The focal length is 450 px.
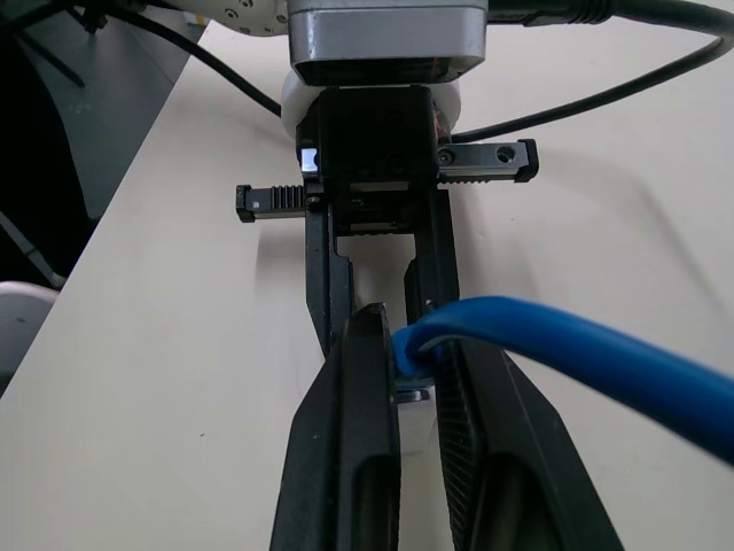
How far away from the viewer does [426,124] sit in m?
0.131

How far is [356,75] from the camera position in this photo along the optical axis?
0.097m

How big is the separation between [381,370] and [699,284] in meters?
0.173

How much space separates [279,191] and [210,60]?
118 mm

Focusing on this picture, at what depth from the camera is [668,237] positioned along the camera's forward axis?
19.3 centimetres

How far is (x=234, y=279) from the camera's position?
0.182 meters

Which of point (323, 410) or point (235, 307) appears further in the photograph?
point (235, 307)

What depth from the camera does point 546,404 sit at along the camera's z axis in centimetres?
6.7

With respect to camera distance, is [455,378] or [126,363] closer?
[455,378]

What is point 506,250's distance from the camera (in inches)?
7.44

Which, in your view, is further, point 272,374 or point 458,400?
point 272,374

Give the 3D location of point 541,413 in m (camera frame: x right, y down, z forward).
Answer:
(0.026, 0.020, 0.066)

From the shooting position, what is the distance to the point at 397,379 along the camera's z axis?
0.086m

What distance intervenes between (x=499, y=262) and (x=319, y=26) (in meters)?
0.128

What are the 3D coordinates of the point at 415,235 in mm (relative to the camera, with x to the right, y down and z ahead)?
(18, -13, 147)

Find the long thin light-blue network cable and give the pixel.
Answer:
(551, 344)

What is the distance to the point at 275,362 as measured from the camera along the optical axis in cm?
16.2

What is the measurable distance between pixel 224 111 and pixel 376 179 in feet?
0.487
